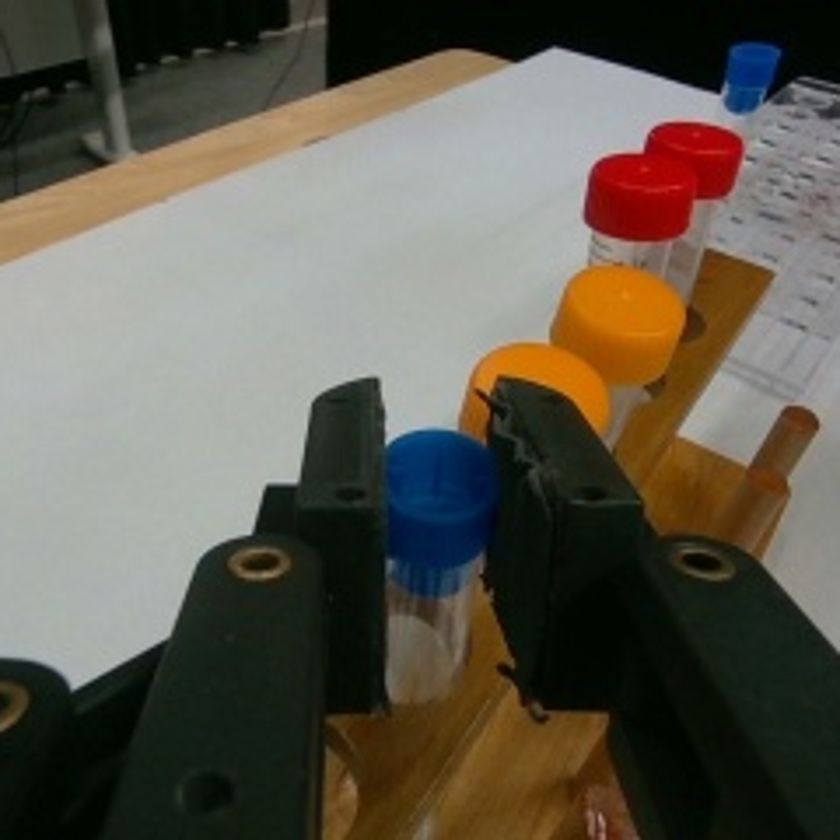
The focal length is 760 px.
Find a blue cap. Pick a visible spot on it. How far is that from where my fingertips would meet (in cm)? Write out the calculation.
Where the fingertips would meet: pixel (428, 471), depth ≈ 11.4 cm
Blue cap: pixel (439, 502), depth ≈ 8.9 cm
Forward = object depth - fingertip depth = 8.9 - 11.4 = -2.5 cm
Right of the fingertips ≈ -0.1 cm
Down from the fingertips ≈ 0.2 cm
Straight-line distance = √(forward² + right² + down²) = √((-2.5)² + (-0.1)² + 0.2²) = 2.5 cm
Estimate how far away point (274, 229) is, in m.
0.396
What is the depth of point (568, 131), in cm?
50.5
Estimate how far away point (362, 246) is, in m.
0.385
